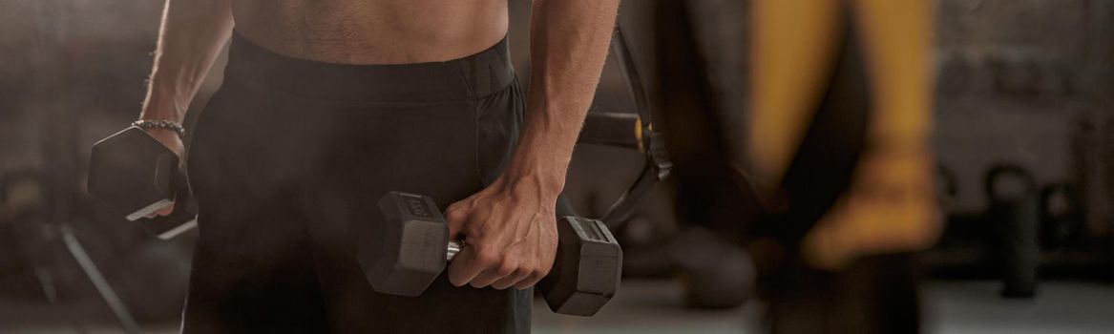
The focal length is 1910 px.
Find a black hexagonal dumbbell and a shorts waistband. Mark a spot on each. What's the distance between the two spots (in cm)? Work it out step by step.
Black hexagonal dumbbell: pixel (432, 252), depth ~ 191.2 cm
Shorts waistband: pixel (370, 75), depth ~ 218.9 cm
Difference in the image plane ~ 20.9 cm
Depth difference = 218.9 - 191.2 = 27.7 cm
Straight-line distance = sqrt(difference in the image plane**2 + depth difference**2) = sqrt(20.9**2 + 27.7**2) = 34.7 cm
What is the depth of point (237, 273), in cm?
225.2
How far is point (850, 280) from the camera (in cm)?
217.2
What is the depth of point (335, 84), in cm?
220.4
